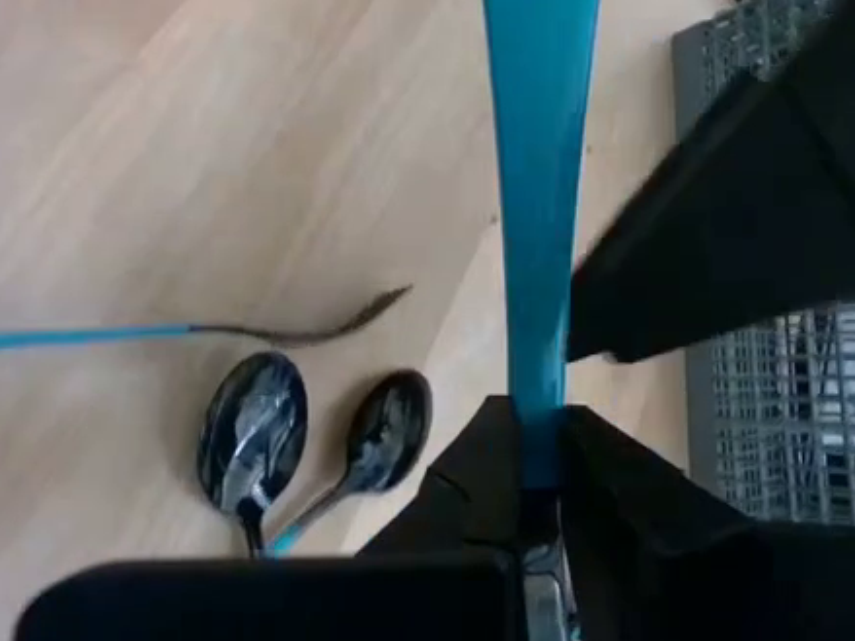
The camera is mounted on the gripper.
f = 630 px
[request] Quick check: the spoon at [252, 445] wider than 1 centimetre?
[reply] Yes.
[request] What's your best estimate of how long the spoon at [252, 445] is in cm? Answer in a sentence.
[reply] It's about 4.9 centimetres long.
[request] What depth does the camera see the spoon at [252, 445] at in cm? Tell me briefly.
[reply] Roughly 18.1 centimetres from the viewpoint.
